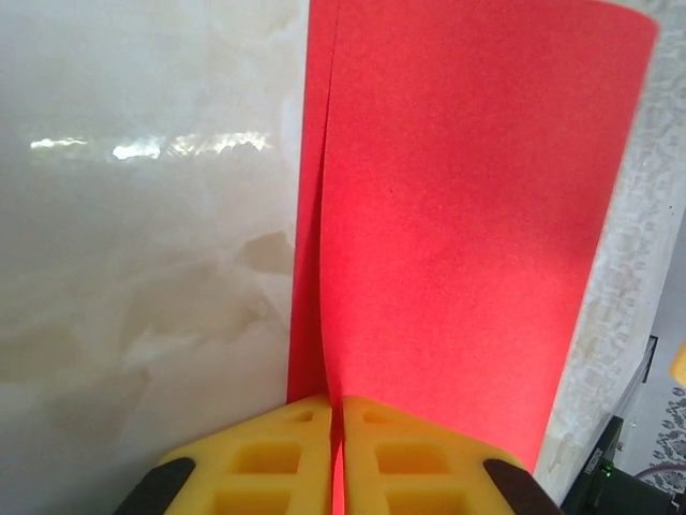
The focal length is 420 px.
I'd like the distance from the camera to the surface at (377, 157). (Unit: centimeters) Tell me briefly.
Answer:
Maybe 8.7 cm.
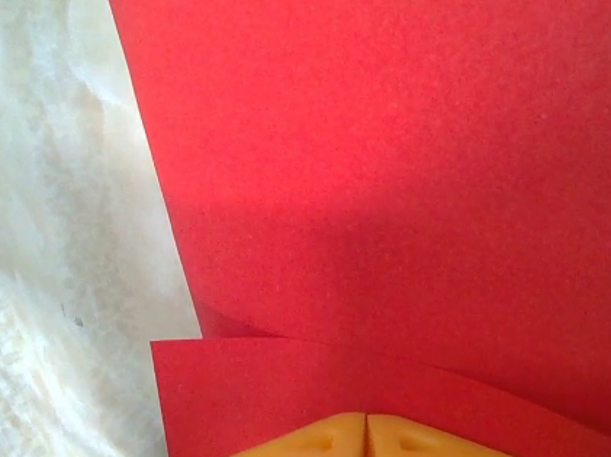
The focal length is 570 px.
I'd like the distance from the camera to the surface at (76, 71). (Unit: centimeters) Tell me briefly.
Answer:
Maybe 13.1 cm.
